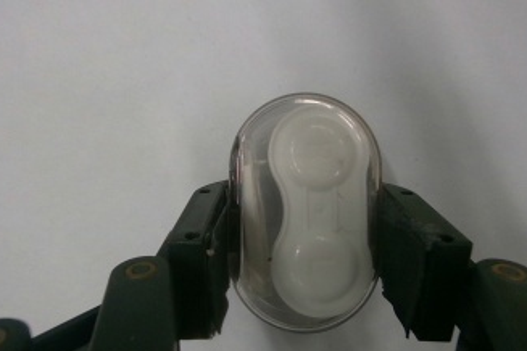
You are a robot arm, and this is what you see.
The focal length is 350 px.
Measure the width of the white two-lobed insert near (x=318, y=150) from the image. -> 0.8 in
What is the distance between the camera and the white two-lobed insert near (x=318, y=150)? -> 3.2 in
length the white two-lobed insert near (x=318, y=150) please -> 1.9 in
